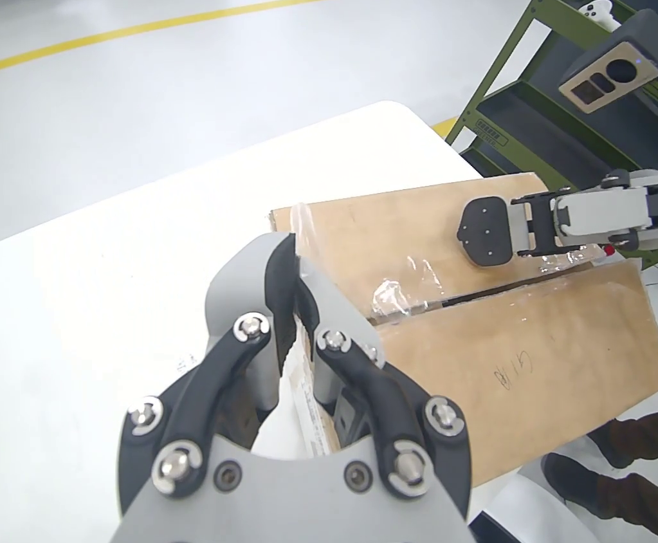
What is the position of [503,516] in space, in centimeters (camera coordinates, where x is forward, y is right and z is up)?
(61.4, 34.3, -48.1)

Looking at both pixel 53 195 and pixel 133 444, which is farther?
pixel 53 195

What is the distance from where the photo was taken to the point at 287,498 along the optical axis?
0.057 metres

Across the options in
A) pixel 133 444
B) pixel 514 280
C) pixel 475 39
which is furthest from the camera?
pixel 475 39

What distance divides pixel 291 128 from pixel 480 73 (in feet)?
4.681

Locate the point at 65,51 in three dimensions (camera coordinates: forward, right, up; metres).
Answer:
(1.396, -1.426, 1.197)

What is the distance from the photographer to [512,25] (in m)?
2.444

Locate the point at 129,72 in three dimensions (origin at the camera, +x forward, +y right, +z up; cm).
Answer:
(140.4, -102.3, 102.9)

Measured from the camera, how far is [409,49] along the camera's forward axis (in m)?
1.959

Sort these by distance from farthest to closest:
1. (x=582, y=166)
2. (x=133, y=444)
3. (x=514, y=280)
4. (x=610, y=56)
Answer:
(x=582, y=166) > (x=514, y=280) > (x=610, y=56) > (x=133, y=444)

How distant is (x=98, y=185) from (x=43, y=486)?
3.846ft

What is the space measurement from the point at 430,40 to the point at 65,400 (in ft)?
8.752

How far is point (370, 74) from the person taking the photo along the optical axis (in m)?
1.754

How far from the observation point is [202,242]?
423mm

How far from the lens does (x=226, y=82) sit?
4.922ft

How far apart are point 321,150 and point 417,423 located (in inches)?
21.07

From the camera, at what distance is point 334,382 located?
3.38 inches

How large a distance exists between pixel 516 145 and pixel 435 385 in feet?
3.117

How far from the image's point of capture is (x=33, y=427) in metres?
0.289

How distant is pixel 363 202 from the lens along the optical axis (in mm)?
291

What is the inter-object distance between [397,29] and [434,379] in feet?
8.414

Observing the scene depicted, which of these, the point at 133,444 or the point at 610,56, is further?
the point at 610,56

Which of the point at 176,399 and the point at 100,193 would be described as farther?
the point at 100,193
